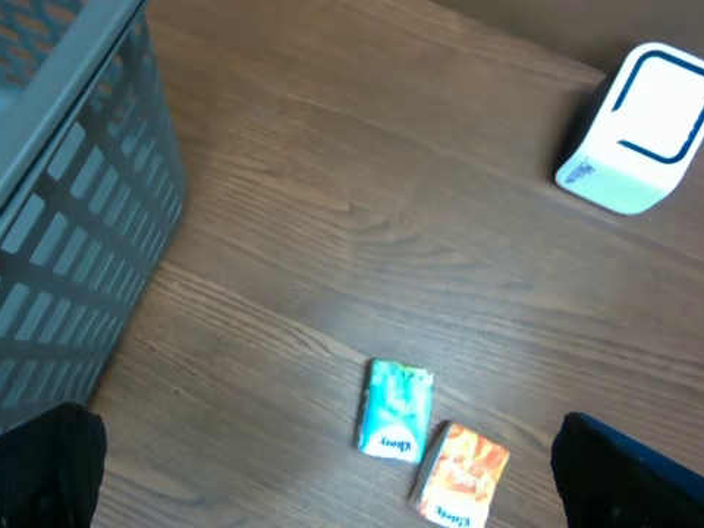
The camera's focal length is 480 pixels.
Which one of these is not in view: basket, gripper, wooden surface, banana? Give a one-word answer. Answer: Banana
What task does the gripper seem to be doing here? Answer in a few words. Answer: Picking up small packs
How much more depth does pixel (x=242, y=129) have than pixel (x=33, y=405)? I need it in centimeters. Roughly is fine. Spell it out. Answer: Twenty centimetres.
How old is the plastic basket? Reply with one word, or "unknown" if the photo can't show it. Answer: Unknown
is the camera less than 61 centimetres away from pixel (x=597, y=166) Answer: Yep.
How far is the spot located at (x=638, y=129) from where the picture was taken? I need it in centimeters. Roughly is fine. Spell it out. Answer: Forty-three centimetres.
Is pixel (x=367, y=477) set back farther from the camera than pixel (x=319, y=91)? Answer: Nope.
